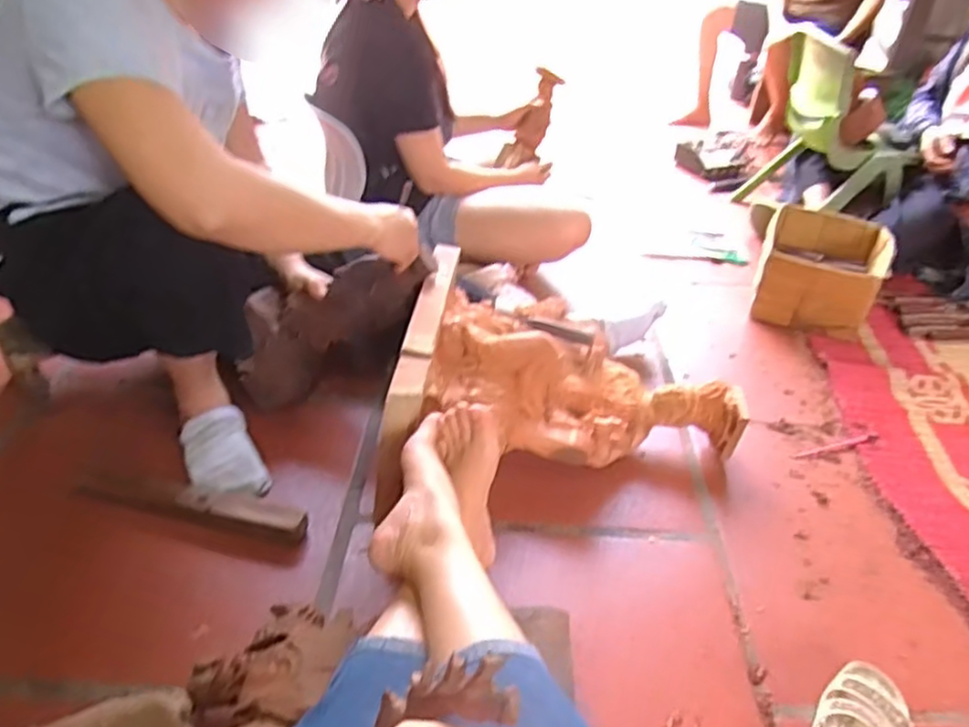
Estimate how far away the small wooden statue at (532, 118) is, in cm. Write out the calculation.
Edges: (550, 70), (505, 168)
Physical size ≈ 26.3 cm
Size in the image = √((550 - 505)² + (168 - 70)²) = 108 px
Focal length ≈ 700 px
Depth = focal length · physical size / size in the image = 700 · 26.3 / 108 = 170.5 cm
